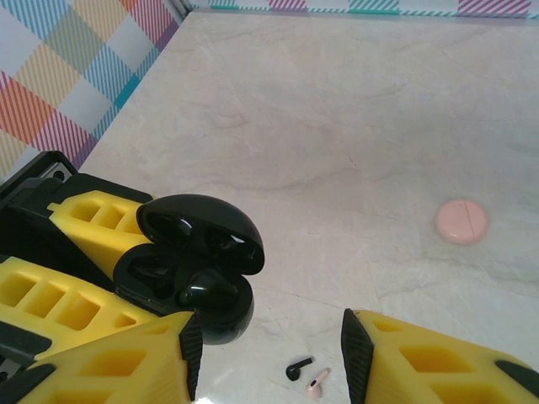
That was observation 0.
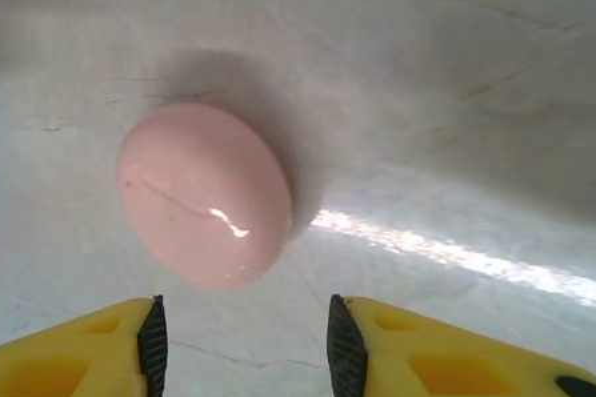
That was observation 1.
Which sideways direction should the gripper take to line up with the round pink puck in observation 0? Right
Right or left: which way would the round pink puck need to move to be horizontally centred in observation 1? Right
